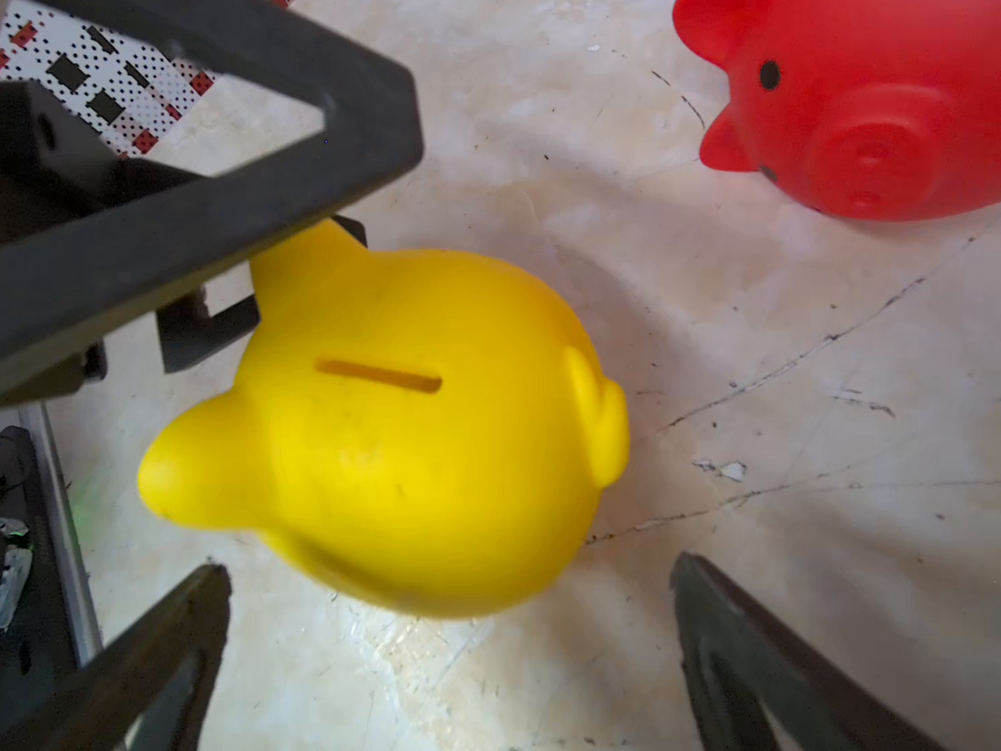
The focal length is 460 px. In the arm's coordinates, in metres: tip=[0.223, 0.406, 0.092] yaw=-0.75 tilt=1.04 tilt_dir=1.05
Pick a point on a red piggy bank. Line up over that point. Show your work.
Red piggy bank: at (905, 58)
Where the gripper would land: (448, 600)
Gap right in the image ≈ 0.121 m
Gap up in the image ≈ 0.108 m
Image right, in the arm's axes = (cos(yaw), sin(yaw)) = (cos(-0.75), sin(-0.75)) = (0.732, -0.682)
Image up, in the arm's axes = (-sin(yaw), cos(yaw)) = (0.682, 0.732)
Move = gap right × image right + gap up × image up = 0.121 × (0.732, -0.682) + 0.108 × (0.682, 0.732) = (0.162, -0.003) m
Target = tip + move = (0.223, 0.406) + (0.162, -0.003) = (0.385, 0.403) m
Length of the move = √(0.162² + (-0.003)²) = 0.162 m
Already lined up (within 0.02 m)? 0.162 ≥ 0.02, so no
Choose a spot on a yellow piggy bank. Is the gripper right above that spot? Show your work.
Yellow piggy bank: at (411, 442)
Where the gripper would land: (448, 600)
Gap right in the image ≈ 0.002 m
Gap up in the image ≈ 0.023 m
Image right, in the arm's axes = (cos(yaw), sin(yaw)) = (cos(-0.75), sin(-0.75)) = (0.732, -0.682)
Image up, in the arm's axes = (-sin(yaw), cos(yaw)) = (0.682, 0.732)
Move = gap right × image right + gap up × image up = 0.002 × (0.732, -0.682) + 0.023 × (0.682, 0.732) = (0.017, 0.015) m
Target = tip + move = (0.223, 0.406) + (0.017, 0.015) = (0.240, 0.421) m
Length of the move = √(0.017² + 0.015²) = 0.023 m
Lined up (within 0.02 m)? 0.023 ≥ 0.02, so no
